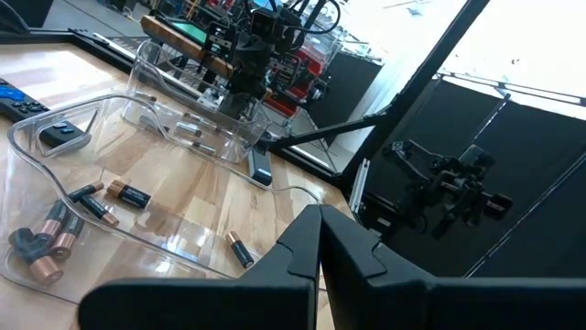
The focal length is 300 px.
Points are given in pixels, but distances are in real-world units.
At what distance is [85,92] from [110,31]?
4205 mm

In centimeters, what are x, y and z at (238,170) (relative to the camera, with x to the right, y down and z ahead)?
(-10.9, 0.5, 57.4)

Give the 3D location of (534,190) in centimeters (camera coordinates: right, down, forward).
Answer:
(163.3, 15.5, 199.9)

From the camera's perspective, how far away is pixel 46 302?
208 mm

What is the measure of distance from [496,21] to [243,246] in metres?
4.078

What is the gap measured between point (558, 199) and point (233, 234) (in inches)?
89.85

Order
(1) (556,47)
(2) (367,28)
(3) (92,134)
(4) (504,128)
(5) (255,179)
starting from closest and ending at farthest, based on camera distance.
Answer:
(3) (92,134) < (5) (255,179) < (4) (504,128) < (1) (556,47) < (2) (367,28)

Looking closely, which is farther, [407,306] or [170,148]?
[170,148]

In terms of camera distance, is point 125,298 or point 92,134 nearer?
point 125,298

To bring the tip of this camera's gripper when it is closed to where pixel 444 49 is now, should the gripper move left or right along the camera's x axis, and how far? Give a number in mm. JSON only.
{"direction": "right", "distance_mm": 347}

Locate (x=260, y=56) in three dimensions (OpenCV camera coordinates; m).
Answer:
(-0.063, -0.203, 0.542)

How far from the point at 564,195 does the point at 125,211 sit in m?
2.417

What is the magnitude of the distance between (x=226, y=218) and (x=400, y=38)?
14.470 ft

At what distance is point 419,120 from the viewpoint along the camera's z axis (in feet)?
10.620

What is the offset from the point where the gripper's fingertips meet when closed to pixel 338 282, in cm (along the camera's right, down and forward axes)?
(0.2, 1.2, -3.0)

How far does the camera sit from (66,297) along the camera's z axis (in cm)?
21.8

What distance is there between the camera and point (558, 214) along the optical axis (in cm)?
181.2

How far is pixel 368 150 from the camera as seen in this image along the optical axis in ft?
2.692

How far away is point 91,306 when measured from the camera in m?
0.035

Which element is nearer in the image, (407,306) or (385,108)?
(407,306)

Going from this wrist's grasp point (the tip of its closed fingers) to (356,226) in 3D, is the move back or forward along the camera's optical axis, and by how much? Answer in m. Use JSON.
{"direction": "back", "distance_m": 0.025}

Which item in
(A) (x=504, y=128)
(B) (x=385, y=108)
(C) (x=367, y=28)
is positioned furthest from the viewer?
(C) (x=367, y=28)

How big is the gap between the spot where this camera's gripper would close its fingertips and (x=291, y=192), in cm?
52.6

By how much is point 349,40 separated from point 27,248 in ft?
16.427

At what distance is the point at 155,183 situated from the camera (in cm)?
39.3

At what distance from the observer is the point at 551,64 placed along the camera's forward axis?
294.3 cm

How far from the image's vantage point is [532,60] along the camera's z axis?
3084mm
